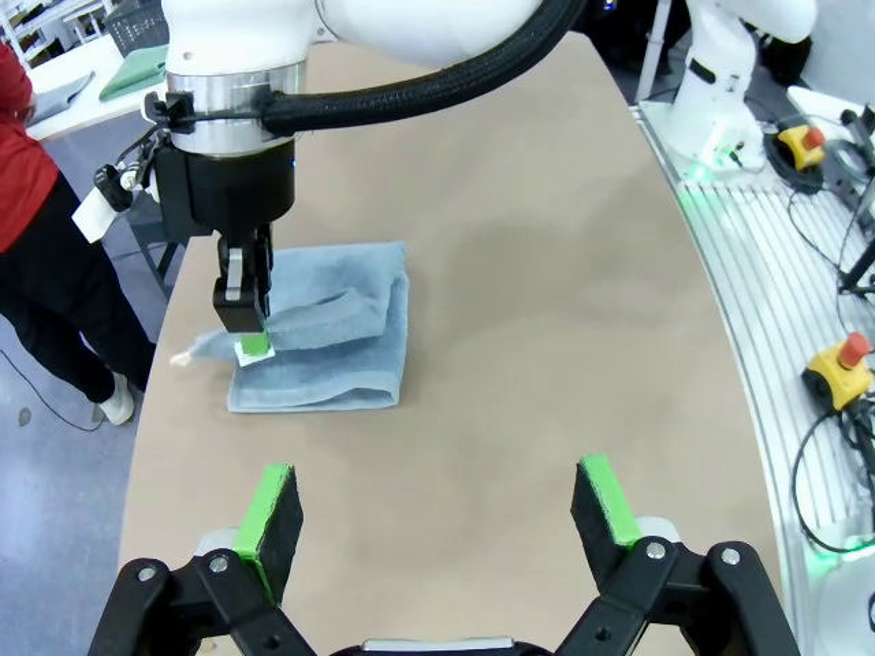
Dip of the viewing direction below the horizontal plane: 58°
